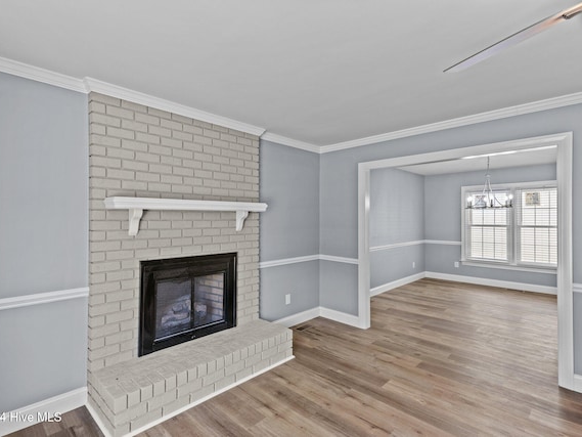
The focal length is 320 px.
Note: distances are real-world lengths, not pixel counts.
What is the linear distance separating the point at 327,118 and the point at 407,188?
4308 millimetres

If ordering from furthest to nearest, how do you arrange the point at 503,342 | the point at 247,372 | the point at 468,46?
the point at 503,342
the point at 247,372
the point at 468,46

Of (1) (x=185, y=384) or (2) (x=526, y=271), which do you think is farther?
(2) (x=526, y=271)

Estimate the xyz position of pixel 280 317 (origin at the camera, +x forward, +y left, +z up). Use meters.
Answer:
(4.13, 0.13, -1.29)

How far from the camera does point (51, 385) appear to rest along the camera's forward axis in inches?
94.7

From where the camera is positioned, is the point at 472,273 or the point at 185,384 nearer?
the point at 185,384

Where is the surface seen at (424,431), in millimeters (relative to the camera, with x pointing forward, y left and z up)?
(2215, -941, -1492)

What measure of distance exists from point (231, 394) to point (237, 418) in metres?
0.32

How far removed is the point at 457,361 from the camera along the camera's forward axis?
10.7 ft

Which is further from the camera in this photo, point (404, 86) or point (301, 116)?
point (301, 116)

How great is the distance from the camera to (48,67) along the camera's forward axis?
2.28 metres

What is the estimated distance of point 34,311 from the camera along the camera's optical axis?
7.67 ft

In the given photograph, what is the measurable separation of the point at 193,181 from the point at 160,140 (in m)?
0.48

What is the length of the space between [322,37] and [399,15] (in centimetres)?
44

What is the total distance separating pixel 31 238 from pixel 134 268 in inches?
28.9

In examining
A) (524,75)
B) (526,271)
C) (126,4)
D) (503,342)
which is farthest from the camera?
(526,271)

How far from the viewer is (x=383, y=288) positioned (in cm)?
617

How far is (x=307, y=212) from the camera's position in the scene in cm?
452

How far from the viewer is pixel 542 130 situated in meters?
2.86

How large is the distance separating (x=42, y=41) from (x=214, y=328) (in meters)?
2.68

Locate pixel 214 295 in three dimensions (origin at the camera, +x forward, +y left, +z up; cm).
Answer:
(336, 81, -81)

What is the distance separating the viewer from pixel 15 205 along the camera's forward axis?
226 cm

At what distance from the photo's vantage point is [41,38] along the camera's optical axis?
191 centimetres
